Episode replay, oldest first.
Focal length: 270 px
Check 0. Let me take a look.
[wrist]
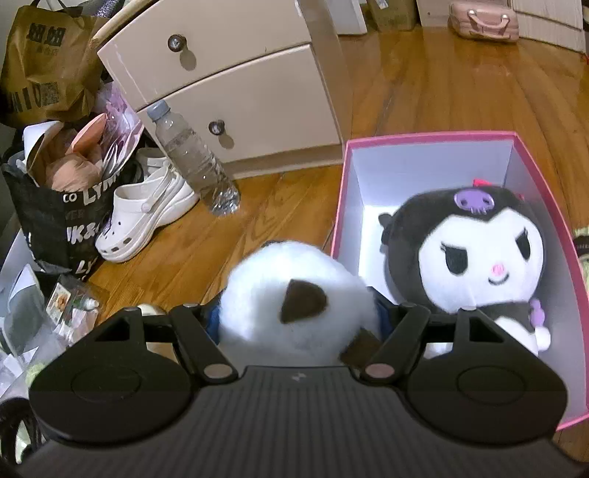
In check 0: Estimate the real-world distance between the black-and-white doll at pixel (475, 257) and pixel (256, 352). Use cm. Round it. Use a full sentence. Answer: Measured in 3D, the distance from the black-and-white doll at pixel (475, 257) to pixel (256, 352) is 16 cm.
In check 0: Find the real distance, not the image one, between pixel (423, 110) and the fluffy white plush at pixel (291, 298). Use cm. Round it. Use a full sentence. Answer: A straight line from pixel (423, 110) to the fluffy white plush at pixel (291, 298) would be 53 cm long.
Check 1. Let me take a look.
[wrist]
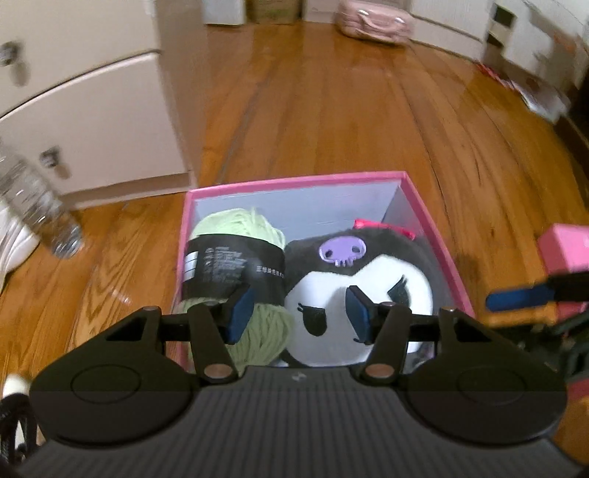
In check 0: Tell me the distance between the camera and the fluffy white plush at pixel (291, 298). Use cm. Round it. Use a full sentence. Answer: The distance from the camera to the fluffy white plush at pixel (291, 298) comes out to 10 cm.
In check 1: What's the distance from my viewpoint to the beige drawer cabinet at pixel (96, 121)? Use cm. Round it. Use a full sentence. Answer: From the lens, the beige drawer cabinet at pixel (96, 121) is about 22 cm away.
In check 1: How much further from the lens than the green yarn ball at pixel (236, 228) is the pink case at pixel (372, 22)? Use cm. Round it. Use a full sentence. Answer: Relative to the green yarn ball at pixel (236, 228), the pink case at pixel (372, 22) is further back by 57 cm.
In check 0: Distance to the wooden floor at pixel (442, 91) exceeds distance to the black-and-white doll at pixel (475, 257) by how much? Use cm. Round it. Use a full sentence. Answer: From the viewpoint, the wooden floor at pixel (442, 91) is farther than the black-and-white doll at pixel (475, 257) by approximately 35 cm.
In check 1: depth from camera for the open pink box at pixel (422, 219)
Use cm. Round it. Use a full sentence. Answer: The open pink box at pixel (422, 219) appears at a camera distance of 22 cm.
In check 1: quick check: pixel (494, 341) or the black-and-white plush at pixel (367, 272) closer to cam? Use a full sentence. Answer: Of pixel (494, 341) and the black-and-white plush at pixel (367, 272), the camera is closer to pixel (494, 341).
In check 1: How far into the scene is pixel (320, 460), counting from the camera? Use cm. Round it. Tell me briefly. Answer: The range from the camera to pixel (320, 460) is 3 cm.
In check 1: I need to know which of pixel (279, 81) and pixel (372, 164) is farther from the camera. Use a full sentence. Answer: Of pixel (279, 81) and pixel (372, 164), the one farther from the camera is pixel (279, 81).
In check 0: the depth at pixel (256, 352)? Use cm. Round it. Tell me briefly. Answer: Pixel (256, 352) is at a depth of 9 cm.
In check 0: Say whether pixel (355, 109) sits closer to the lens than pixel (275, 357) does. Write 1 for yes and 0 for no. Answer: 0
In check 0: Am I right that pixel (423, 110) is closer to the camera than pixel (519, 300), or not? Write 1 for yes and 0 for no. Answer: 0
